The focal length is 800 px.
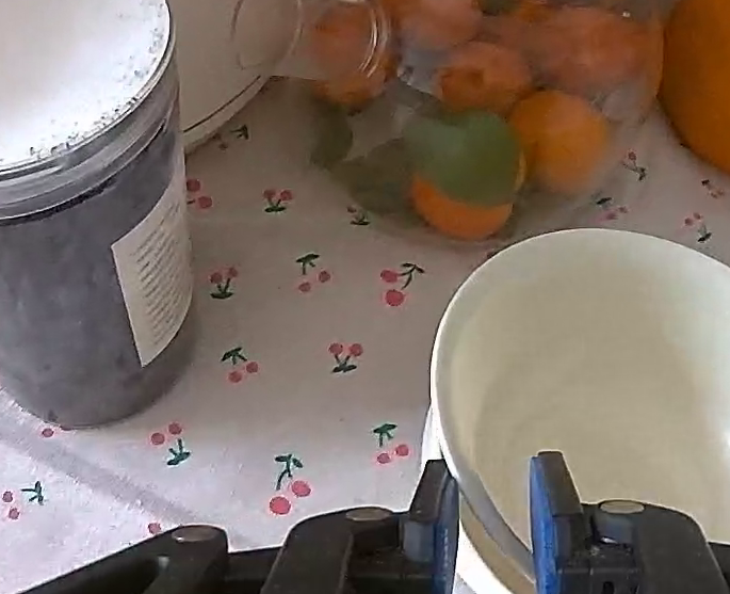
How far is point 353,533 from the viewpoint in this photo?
0.100m

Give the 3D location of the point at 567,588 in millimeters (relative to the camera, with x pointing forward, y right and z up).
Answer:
(101, 27, -40)

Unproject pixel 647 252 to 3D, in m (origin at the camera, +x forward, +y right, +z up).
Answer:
(0.191, 0.071, 0.011)

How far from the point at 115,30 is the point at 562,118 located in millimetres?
160

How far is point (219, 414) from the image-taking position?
23.5cm

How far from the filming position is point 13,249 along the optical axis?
0.153 meters

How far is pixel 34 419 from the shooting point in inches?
8.85

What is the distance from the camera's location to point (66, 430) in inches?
8.84

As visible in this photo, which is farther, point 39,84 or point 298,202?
point 298,202

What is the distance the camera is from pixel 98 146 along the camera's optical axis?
0.142 metres

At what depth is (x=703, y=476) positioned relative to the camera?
18.8 cm

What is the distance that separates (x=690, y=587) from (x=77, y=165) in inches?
4.86

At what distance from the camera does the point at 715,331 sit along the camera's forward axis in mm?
191

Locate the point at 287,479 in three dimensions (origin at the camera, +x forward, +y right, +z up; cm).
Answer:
(22.7, -2.3, -5.3)

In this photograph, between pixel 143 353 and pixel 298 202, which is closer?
pixel 143 353

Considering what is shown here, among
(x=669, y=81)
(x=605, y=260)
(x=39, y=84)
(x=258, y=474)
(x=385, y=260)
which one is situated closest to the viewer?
(x=39, y=84)

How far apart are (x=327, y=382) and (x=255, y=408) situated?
2.4 cm

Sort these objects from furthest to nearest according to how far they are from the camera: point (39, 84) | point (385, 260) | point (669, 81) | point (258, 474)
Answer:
point (669, 81) → point (385, 260) → point (258, 474) → point (39, 84)

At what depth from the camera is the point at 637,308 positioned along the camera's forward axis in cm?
19.3

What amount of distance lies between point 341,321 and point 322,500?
2.35 inches

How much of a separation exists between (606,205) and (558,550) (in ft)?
0.707

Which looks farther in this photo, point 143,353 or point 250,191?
point 250,191
